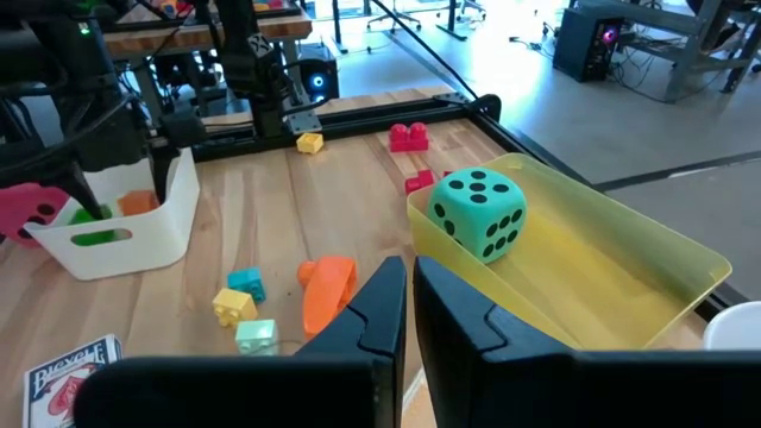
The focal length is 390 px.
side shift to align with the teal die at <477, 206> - Right 0.087 m
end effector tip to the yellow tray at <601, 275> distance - 0.389 m
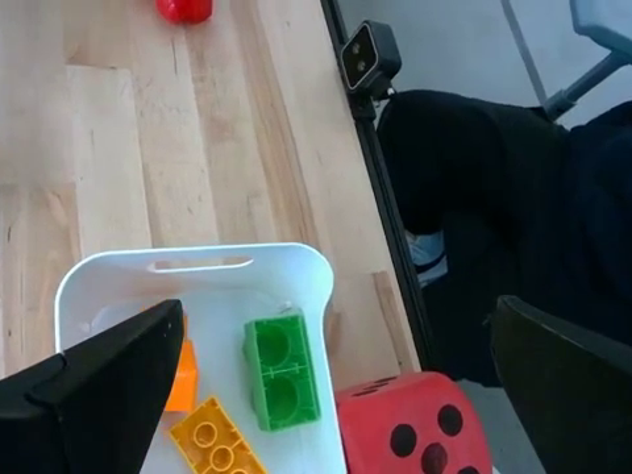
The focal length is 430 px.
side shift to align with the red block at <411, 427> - Right 0.051 m
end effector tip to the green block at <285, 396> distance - 0.160 m
